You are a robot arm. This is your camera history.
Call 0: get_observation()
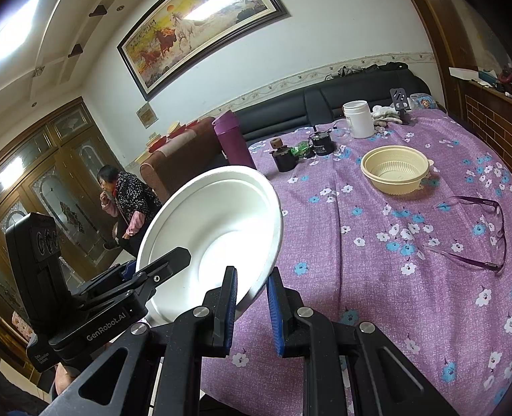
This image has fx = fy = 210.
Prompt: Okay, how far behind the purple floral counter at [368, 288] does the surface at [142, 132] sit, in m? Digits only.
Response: 2.19

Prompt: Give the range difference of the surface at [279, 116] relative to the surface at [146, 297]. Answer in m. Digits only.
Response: 1.45

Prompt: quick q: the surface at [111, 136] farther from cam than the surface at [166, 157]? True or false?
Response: true

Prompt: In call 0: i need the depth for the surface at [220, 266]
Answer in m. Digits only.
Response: 0.18

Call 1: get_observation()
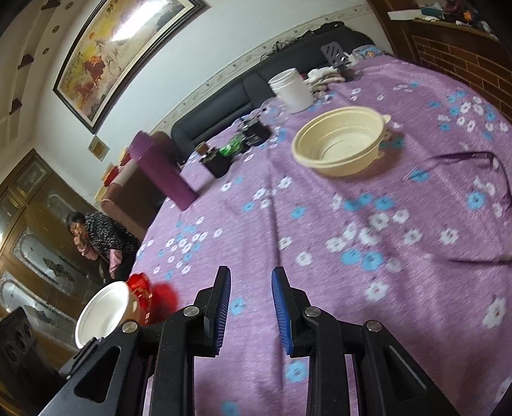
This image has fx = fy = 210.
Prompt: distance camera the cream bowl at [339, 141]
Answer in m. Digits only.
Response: 0.31

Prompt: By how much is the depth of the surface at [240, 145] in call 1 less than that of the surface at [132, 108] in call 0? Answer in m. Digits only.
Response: 1.67

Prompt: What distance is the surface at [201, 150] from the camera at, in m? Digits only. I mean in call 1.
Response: 0.48

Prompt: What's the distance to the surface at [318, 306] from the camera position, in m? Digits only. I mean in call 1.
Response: 0.18

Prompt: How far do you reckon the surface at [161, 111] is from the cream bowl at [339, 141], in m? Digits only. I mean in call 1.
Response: 1.93

